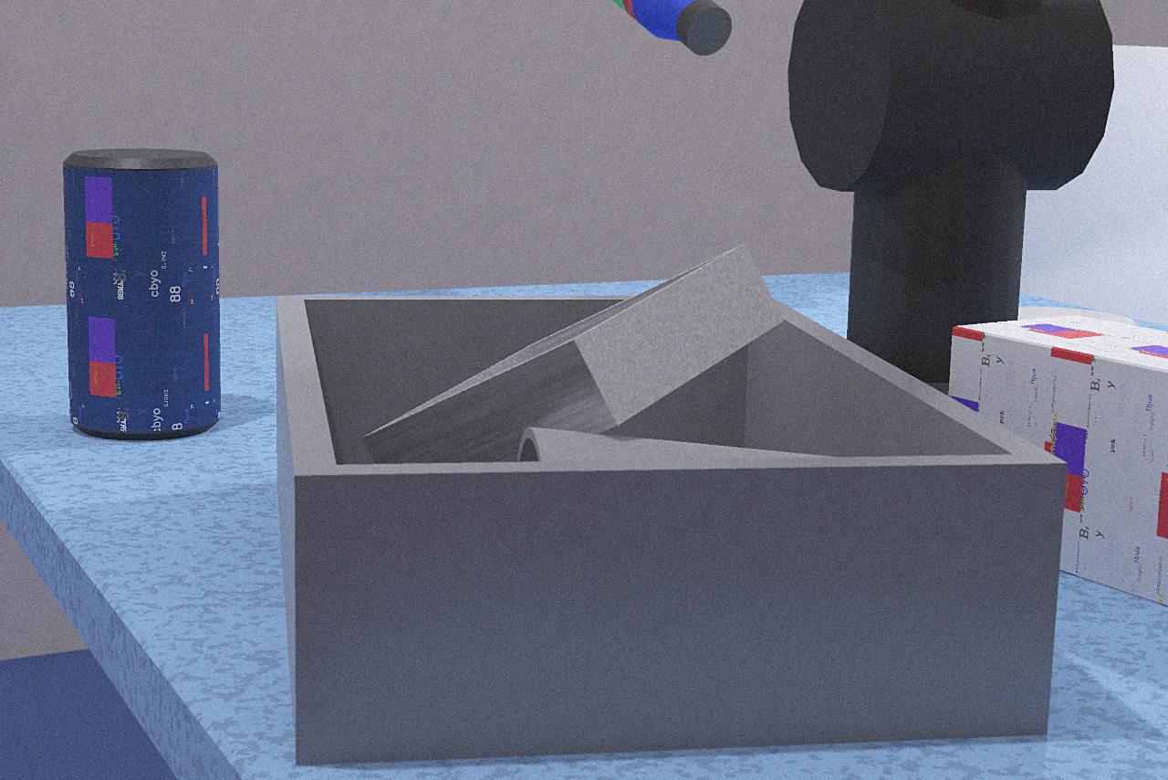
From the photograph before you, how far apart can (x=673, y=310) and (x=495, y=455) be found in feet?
0.23

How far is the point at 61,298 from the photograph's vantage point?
10.086 feet

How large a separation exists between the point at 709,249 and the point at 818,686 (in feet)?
10.31

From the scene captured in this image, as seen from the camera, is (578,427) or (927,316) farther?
(927,316)

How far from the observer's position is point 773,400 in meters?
0.75

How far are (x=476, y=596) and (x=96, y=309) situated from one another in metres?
0.40

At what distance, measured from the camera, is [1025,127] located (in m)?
0.81

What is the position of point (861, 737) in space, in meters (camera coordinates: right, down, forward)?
(0.073, 0.092, 0.514)

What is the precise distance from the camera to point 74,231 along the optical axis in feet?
2.73

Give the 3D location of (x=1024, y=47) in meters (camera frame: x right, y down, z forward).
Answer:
(0.182, -0.142, 0.804)

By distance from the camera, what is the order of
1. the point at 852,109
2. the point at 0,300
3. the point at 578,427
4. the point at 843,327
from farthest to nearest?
1. the point at 0,300
2. the point at 843,327
3. the point at 852,109
4. the point at 578,427

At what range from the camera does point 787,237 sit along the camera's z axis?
370.6cm

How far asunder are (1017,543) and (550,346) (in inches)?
8.30

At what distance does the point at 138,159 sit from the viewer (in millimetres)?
821

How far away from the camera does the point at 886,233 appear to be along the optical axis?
833mm

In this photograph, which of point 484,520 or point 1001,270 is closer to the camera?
point 484,520

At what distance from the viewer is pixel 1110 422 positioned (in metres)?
0.65
